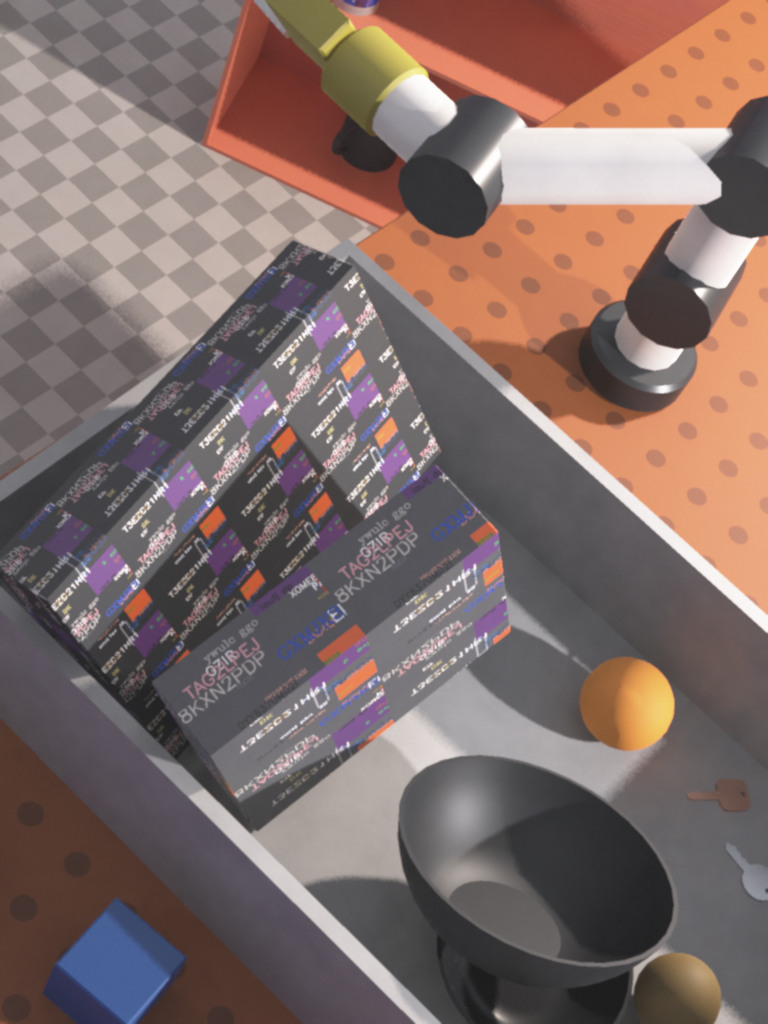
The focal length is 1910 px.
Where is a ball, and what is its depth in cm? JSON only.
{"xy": [677, 991], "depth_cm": 121.9}
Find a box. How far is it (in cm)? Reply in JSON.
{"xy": [223, 481], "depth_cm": 116.8}
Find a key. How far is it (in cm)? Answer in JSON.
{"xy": [726, 795], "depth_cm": 136.8}
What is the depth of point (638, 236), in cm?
164.7
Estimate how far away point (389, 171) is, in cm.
280.8
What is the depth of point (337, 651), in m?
1.12
